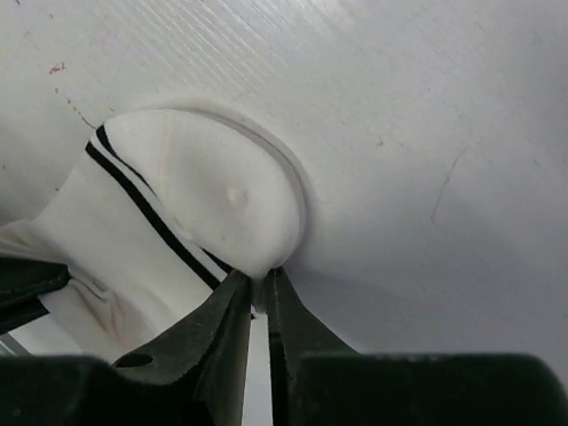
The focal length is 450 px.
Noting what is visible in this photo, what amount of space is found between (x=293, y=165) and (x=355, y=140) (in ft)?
0.07

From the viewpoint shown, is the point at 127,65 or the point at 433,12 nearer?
the point at 433,12

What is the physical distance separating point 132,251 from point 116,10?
9.1 cm

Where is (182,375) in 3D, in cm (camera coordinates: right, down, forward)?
(-1.5, 2.4, 6.5)

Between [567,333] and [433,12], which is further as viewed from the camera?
[567,333]

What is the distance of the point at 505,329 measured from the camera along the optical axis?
121mm

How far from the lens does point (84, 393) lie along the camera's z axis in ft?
0.13

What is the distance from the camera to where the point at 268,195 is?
0.13 meters

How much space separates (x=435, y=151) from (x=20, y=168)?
16.5 cm

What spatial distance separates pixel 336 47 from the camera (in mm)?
102

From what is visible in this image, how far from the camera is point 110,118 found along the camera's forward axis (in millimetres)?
144

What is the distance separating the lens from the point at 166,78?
0.417 feet

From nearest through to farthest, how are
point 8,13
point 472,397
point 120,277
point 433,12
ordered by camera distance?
1. point 472,397
2. point 433,12
3. point 8,13
4. point 120,277

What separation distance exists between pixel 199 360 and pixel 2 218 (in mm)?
184

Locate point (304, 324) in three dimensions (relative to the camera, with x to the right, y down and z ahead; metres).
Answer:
(0.004, 0.023, 0.094)

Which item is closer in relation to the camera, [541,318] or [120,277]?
[541,318]

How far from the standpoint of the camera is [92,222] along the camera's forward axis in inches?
6.99

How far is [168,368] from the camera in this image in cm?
6.9

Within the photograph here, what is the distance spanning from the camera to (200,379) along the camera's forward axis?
77 millimetres

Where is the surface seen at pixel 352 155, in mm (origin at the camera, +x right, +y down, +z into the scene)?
(17, -15, 114)

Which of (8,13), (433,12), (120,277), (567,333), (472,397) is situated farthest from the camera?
(120,277)

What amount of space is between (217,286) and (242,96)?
51mm

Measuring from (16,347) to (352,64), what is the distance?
0.998 feet
